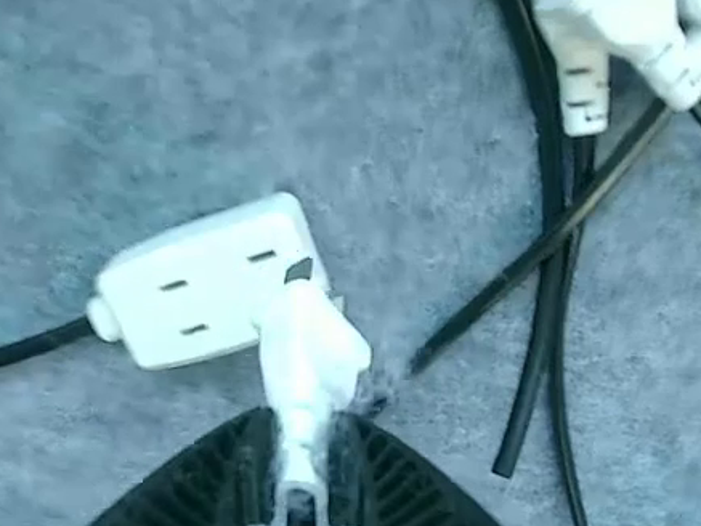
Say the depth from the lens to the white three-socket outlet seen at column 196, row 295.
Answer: 16.5 cm
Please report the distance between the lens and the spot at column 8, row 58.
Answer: 16.6 cm
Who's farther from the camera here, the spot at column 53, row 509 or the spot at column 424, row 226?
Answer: The spot at column 53, row 509
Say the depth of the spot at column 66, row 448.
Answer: 20.4 cm
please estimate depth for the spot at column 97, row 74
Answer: 16.8 cm
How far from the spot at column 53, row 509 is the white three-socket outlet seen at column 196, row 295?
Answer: 9.7 cm
